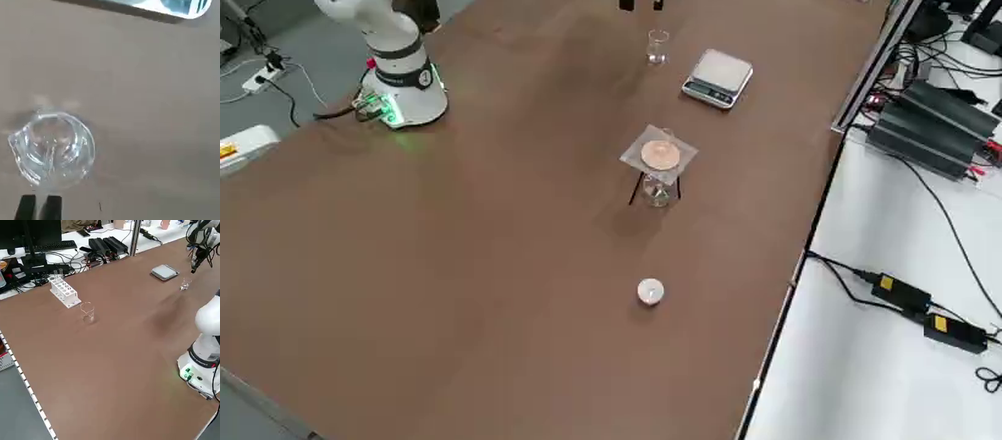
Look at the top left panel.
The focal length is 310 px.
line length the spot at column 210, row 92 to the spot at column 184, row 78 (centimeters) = 3.1
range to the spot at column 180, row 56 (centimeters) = 31.5
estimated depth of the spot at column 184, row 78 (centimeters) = 31.8
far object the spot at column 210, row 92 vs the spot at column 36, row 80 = spot at column 210, row 92
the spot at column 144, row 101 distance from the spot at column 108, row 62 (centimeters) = 5.3
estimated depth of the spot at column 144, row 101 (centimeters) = 31.1
